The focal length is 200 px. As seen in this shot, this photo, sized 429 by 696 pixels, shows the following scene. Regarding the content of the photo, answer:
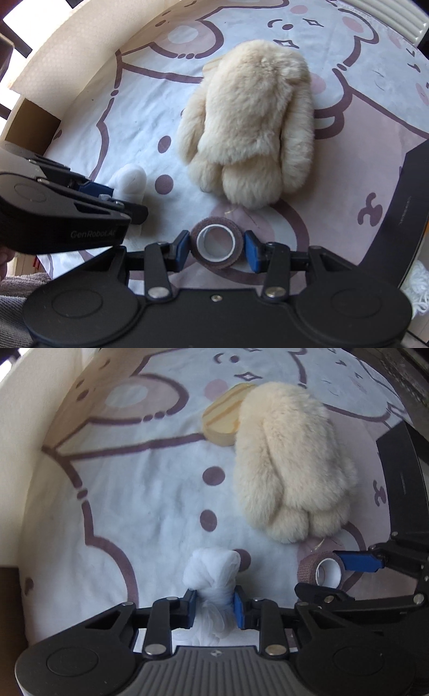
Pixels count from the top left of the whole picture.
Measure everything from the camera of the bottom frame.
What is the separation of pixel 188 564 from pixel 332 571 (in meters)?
0.125

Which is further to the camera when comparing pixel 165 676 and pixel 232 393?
pixel 232 393

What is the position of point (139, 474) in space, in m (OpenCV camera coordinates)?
(-0.076, -0.049, 0.195)

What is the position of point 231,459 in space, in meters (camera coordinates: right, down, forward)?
(0.017, -0.064, 0.200)

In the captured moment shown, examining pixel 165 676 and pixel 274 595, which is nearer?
pixel 165 676

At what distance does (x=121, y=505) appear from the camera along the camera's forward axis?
0.616ft

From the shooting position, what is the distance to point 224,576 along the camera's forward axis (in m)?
0.127

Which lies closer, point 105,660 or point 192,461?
point 105,660

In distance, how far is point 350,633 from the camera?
0.057 metres

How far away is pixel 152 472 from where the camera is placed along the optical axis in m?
0.195

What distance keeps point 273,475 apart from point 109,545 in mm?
160

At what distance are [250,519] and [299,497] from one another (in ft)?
0.147

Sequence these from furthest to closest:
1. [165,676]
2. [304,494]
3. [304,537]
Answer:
[304,537], [304,494], [165,676]

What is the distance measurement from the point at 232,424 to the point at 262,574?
0.145 m

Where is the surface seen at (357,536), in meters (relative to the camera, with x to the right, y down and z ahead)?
(0.163, 0.012, 0.191)

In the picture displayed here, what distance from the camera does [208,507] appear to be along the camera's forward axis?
18.9 cm

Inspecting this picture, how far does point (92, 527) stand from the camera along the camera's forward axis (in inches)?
7.20

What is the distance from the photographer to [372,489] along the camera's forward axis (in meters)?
0.206

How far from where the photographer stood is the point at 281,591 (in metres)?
0.175

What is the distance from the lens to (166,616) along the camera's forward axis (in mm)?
80

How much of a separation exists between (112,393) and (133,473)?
152mm

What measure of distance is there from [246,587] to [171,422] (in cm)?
19.1

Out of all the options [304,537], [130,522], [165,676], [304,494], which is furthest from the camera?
[130,522]
